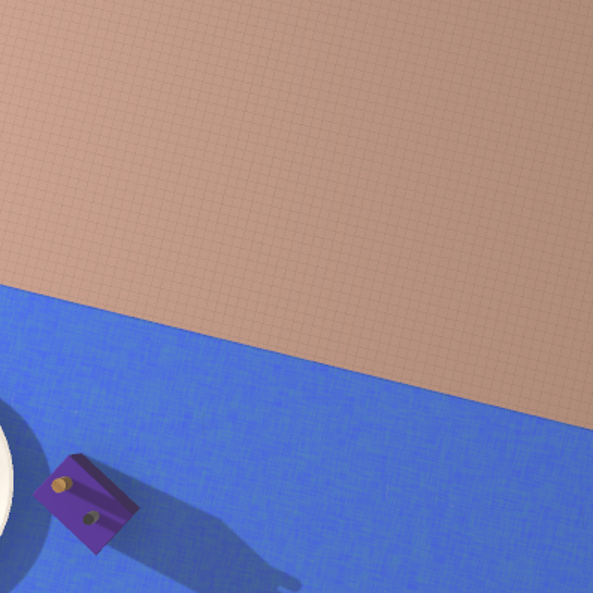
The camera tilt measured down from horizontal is 82 degrees.
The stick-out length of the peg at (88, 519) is 1.3 inches.
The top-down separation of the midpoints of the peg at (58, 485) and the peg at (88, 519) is 1.3 inches.
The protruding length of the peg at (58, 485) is 1.4 inches.
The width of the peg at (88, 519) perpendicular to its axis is 0.3 inches.
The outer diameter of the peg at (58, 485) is 0.4 inches.
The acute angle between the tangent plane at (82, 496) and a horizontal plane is 0 degrees.
